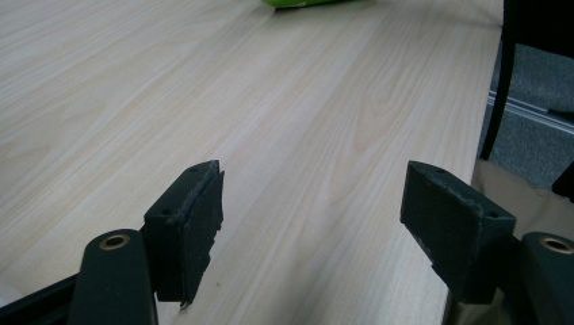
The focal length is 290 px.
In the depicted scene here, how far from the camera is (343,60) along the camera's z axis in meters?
0.243

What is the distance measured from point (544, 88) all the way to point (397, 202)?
1.493 meters

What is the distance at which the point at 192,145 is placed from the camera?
0.610ft

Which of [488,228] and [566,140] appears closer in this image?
[488,228]

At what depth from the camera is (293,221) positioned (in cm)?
15.9

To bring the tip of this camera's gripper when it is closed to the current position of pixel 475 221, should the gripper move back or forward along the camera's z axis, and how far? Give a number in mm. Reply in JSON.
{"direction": "back", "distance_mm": 45}

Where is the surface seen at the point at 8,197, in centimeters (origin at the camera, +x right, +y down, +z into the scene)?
(-15.3, 1.9, 16.0)

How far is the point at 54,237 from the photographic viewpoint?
14.9 cm

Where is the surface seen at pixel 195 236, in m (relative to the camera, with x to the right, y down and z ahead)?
(-0.023, 0.018, 0.074)

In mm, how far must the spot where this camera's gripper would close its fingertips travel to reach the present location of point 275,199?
57

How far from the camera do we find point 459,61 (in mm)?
248

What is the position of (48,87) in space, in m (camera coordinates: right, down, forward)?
(-0.173, -0.055, 0.211)

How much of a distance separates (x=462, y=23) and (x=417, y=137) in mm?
170

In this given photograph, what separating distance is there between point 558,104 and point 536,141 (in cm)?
26.5

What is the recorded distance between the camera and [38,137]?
185mm

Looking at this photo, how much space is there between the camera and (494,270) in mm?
70

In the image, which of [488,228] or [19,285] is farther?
[19,285]

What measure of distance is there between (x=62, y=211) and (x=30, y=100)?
0.102 m

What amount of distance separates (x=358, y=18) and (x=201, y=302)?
274 millimetres

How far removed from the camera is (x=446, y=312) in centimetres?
14.0

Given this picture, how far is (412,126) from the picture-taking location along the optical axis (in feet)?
0.666

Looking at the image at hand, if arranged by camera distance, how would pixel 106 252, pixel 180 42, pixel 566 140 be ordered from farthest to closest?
pixel 566 140, pixel 180 42, pixel 106 252

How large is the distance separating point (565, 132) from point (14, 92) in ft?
4.928

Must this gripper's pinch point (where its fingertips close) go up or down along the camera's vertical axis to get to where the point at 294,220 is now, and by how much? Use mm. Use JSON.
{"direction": "down", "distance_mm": 24}

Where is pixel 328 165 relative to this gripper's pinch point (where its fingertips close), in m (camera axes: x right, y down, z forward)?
(0.016, -0.005, 0.067)

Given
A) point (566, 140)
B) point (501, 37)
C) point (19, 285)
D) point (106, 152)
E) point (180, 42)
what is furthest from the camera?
point (566, 140)

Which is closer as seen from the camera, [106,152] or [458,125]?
[106,152]
